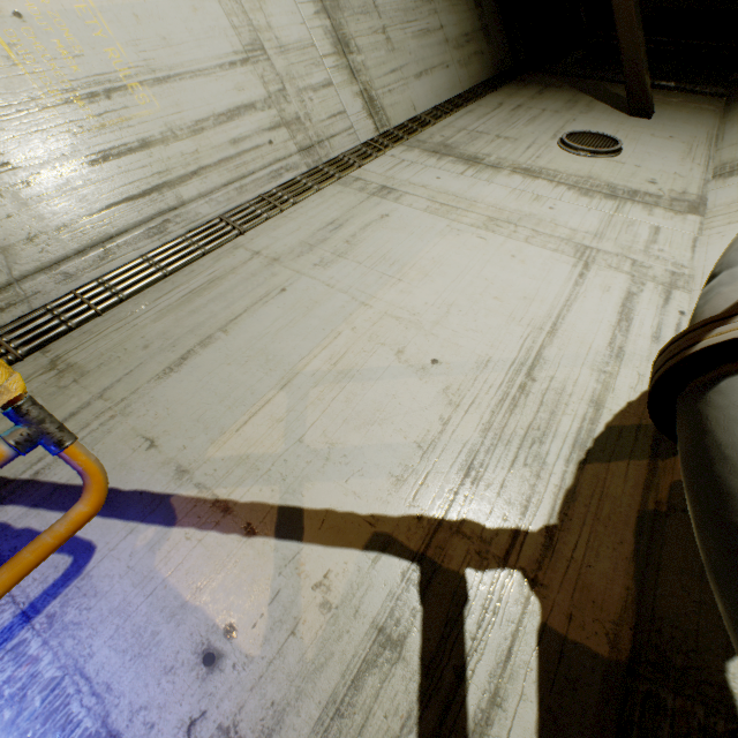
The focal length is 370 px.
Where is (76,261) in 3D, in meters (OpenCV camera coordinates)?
(-2.33, -0.86, 2.94)

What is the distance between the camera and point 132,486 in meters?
1.94

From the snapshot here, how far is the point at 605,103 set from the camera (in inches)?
261

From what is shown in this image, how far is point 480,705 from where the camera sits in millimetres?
1390

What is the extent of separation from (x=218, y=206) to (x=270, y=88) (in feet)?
5.35

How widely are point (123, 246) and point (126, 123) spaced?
3.50 feet

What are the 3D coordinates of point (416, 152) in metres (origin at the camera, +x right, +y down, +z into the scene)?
(0.65, -2.95, 5.03)

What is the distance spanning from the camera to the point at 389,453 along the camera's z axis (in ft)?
6.79

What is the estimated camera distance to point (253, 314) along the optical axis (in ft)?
9.31

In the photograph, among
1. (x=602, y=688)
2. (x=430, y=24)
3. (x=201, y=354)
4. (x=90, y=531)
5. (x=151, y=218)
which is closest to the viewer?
(x=602, y=688)

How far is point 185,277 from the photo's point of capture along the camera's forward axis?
10.3 ft

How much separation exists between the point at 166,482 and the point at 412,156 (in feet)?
15.9

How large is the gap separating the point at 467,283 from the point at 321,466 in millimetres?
1993

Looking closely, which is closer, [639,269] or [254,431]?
[254,431]

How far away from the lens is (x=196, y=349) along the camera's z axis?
2586 millimetres

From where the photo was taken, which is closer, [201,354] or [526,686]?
[526,686]

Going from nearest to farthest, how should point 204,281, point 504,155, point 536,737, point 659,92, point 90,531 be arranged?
point 536,737 → point 90,531 → point 204,281 → point 504,155 → point 659,92

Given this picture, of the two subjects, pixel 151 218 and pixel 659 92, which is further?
pixel 659 92

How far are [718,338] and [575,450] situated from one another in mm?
1211

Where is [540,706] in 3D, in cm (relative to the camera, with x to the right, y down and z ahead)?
(64, 127, 139)

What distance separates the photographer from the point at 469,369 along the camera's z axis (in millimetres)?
2482

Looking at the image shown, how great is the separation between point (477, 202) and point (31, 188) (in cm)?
399

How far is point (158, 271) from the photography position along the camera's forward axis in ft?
10.1
